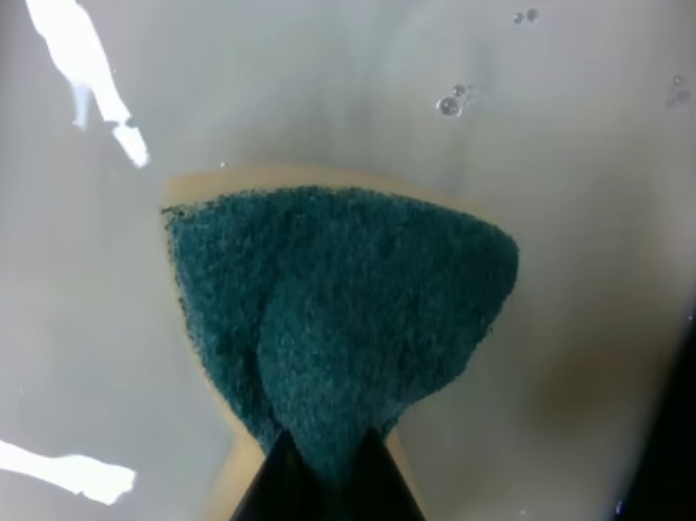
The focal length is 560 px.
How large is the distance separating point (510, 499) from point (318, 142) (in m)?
0.093

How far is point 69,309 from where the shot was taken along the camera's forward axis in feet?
0.388

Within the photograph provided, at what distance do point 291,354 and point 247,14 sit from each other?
0.069m

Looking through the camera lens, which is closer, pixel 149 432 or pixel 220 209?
pixel 220 209

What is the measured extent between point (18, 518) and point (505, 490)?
0.366 ft

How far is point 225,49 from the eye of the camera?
114mm

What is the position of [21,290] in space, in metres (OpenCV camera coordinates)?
(-0.070, 0.006, 0.117)

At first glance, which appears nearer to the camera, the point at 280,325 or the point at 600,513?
the point at 280,325

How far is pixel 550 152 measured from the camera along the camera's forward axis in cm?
12.2

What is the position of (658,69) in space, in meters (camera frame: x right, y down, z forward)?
(0.066, -0.041, 0.121)

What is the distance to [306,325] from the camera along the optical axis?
0.319 feet

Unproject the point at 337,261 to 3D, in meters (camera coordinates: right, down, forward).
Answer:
(-0.002, 0.000, 0.098)

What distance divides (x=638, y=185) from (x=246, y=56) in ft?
0.291

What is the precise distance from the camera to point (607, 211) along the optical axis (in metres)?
0.124

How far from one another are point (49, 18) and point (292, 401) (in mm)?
90

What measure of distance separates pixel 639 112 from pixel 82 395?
0.136 metres

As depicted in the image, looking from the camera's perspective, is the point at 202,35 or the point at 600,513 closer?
the point at 202,35

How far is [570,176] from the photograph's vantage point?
123 millimetres

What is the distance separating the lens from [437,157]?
0.394ft

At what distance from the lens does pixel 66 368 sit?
0.120m

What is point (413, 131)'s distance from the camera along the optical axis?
0.390 ft
